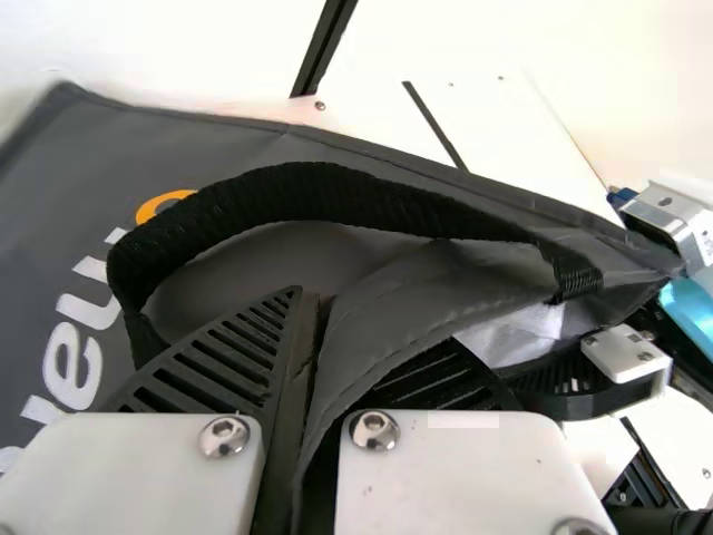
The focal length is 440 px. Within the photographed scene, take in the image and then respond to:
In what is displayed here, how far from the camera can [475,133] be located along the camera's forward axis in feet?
2.241

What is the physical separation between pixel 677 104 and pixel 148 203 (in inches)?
29.59

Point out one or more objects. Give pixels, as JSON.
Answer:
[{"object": "black handle", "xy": [323, 184]}]

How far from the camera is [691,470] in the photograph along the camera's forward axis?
57.7 cm

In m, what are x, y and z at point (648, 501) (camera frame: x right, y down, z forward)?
(0.358, 0.294, 0.528)

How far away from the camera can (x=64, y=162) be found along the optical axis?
40.3 cm

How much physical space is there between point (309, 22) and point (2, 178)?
32.4 cm

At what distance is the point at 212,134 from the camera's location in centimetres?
47.7

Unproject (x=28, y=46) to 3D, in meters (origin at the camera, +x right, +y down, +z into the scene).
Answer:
(-0.252, -0.165, 0.331)

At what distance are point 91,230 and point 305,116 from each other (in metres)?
0.286

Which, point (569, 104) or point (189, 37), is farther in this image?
point (569, 104)

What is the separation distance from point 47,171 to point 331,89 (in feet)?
1.135

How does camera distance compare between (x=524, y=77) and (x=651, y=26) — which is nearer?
(x=651, y=26)

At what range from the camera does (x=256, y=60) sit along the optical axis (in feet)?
1.523

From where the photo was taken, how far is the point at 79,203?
15.44 inches

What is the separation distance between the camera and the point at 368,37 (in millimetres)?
524

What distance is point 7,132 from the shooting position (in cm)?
39.0

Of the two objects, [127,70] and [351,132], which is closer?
[127,70]
